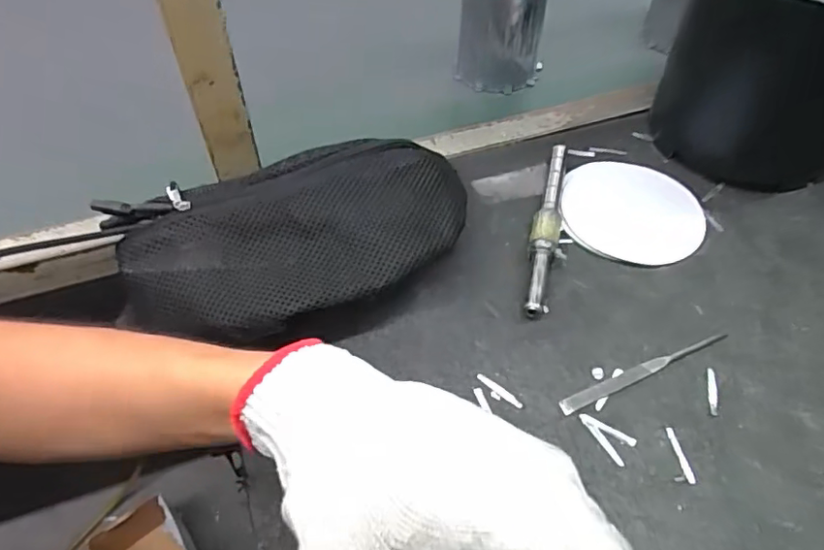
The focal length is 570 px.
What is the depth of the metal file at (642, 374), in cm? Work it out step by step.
Edge pixels: (560, 412), (725, 333)
True span parallel to the image plane ≈ 12.7 cm
Apparent span = √((725 - 560)² + (412 - 333)²) = 183 px
Depth = focal length · true span / apparent span = 570 · 12.7 / 183 = 39.6 cm
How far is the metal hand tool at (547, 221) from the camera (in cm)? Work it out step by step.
Edge pixels: (554, 145), (541, 315)
True span parallel to the image plane ≈ 14.3 cm
Apparent span = √((554 - 541)² + (315 - 145)²) = 170 px
Depth = focal length · true span / apparent span = 570 · 14.3 / 170 = 47.9 cm
